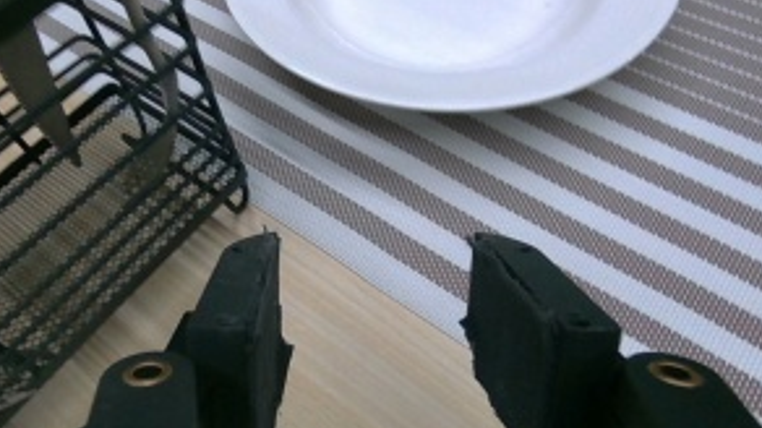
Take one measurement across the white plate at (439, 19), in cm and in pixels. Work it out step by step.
Actual size ≈ 17.9 cm
Edge pixels: (236, 19), (666, 19)
Size in the image = 666 − 236 = 430 px
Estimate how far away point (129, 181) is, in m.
0.245
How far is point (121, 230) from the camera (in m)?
0.239
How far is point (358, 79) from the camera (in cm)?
22.9
